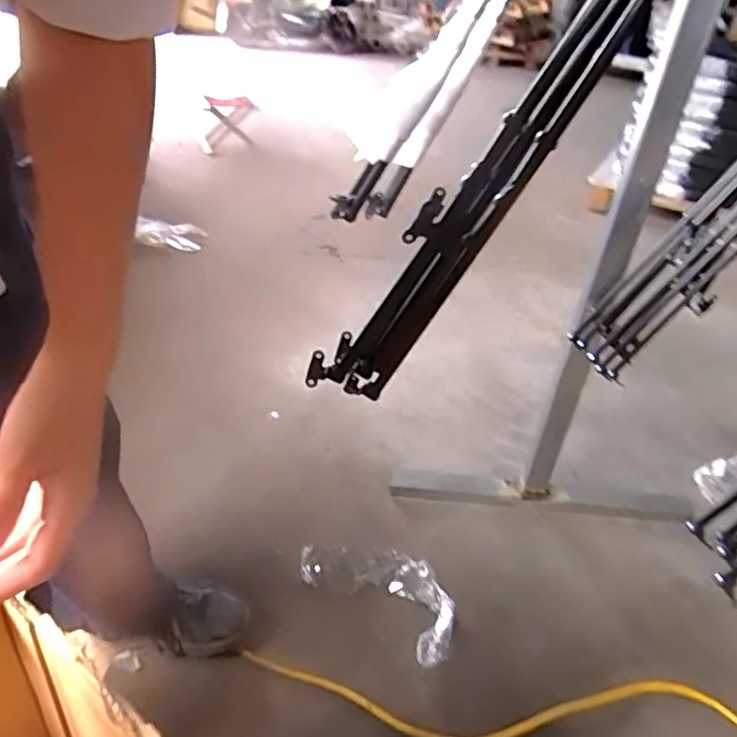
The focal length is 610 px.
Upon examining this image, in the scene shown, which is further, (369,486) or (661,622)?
(369,486)

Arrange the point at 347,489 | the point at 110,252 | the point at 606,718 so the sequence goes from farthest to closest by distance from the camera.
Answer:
the point at 347,489 → the point at 606,718 → the point at 110,252

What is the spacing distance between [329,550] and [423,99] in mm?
770

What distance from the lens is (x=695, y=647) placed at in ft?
3.201

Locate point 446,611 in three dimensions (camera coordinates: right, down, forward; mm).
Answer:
(130, 404, 1018)

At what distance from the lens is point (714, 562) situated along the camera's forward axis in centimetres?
112.3

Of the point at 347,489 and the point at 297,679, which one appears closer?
the point at 297,679

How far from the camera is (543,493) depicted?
48.27 inches

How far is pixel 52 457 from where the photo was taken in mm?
309

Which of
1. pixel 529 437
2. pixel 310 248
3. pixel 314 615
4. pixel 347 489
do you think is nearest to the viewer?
pixel 314 615

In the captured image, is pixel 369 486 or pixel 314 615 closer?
pixel 314 615

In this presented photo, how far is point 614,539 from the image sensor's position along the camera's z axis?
1.189m

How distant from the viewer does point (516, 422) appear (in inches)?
56.44

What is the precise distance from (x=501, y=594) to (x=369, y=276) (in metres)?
1.245

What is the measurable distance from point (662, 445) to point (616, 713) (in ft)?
2.417

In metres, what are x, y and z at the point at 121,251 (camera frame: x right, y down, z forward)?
(-0.138, -0.065, 0.342)

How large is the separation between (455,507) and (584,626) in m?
0.314

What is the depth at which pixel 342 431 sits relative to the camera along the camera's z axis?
1.362 meters

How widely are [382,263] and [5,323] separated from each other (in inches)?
63.06

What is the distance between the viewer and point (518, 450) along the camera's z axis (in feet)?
4.391

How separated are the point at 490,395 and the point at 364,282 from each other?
70.0cm

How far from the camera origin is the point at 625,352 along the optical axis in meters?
0.954

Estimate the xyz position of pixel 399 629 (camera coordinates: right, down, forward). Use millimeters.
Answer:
(51, 424, 996)
